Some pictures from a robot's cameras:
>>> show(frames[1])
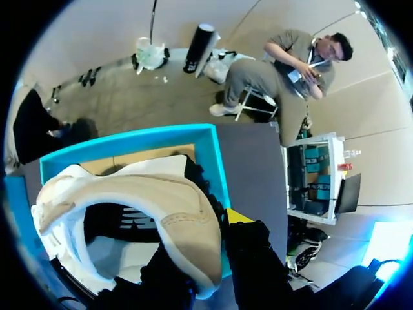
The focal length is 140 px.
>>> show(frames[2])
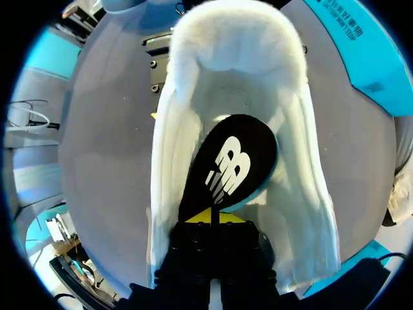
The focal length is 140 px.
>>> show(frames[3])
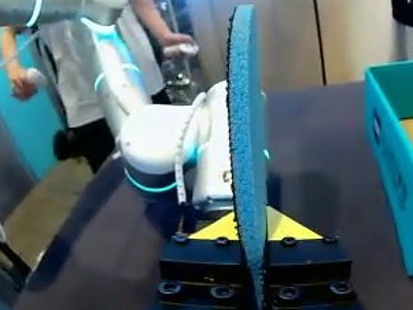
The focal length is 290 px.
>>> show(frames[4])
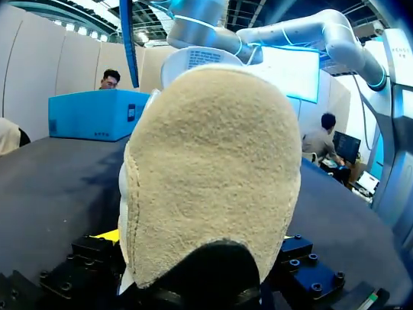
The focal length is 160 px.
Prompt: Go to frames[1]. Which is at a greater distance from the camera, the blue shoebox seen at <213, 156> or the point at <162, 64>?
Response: the point at <162, 64>

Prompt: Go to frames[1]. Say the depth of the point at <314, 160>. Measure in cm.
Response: 104.0cm

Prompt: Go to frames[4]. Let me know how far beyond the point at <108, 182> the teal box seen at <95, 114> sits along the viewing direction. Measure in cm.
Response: 16.0cm

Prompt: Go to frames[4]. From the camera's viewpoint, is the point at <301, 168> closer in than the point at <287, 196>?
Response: no

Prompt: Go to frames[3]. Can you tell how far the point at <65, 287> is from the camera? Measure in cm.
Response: 44.4cm

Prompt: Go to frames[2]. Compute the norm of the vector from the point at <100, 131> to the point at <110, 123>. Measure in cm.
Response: 2.6cm

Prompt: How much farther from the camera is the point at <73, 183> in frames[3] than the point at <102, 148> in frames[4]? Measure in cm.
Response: 184.6cm

